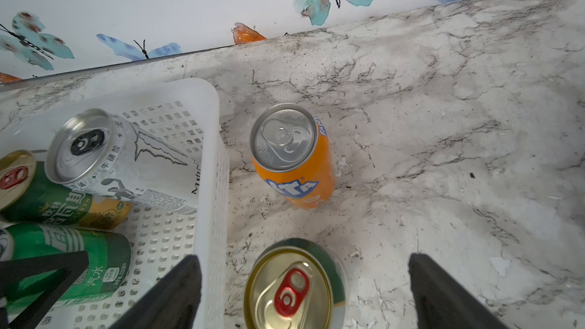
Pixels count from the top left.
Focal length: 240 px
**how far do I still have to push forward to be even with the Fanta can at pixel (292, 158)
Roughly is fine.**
Roughly 9 cm ahead of the tips.

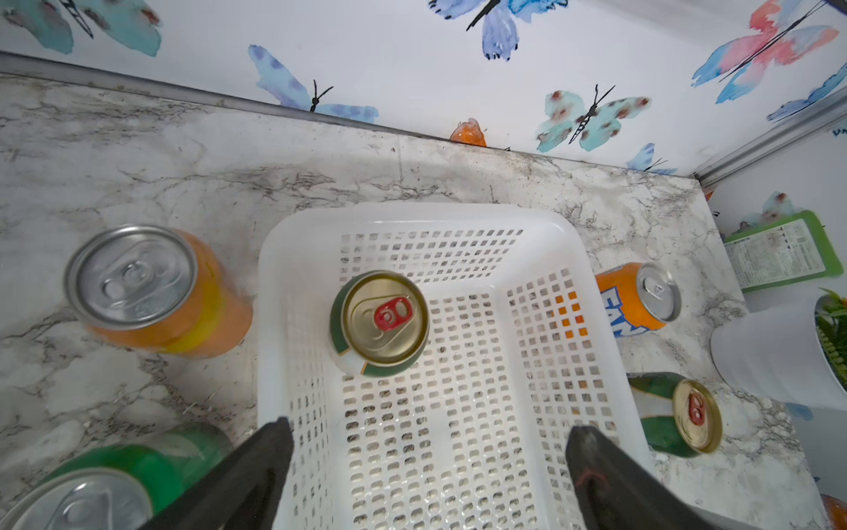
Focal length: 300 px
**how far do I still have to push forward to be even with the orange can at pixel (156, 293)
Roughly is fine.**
Roughly 7 cm ahead of the tips.

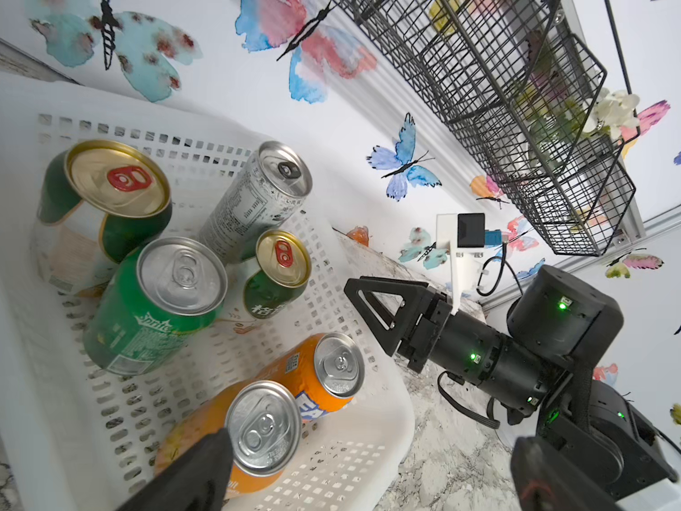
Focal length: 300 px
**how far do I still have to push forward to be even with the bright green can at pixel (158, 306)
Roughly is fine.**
Roughly 9 cm ahead of the tips.

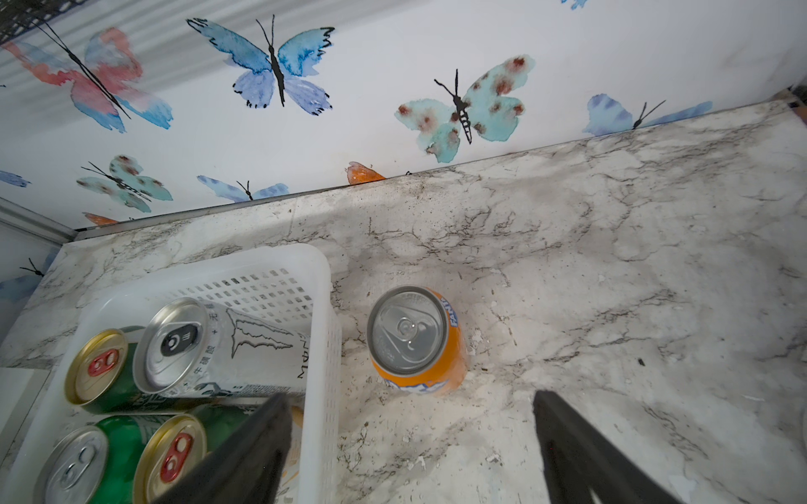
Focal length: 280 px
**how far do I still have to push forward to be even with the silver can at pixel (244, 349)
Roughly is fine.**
Roughly 8 cm ahead of the tips.

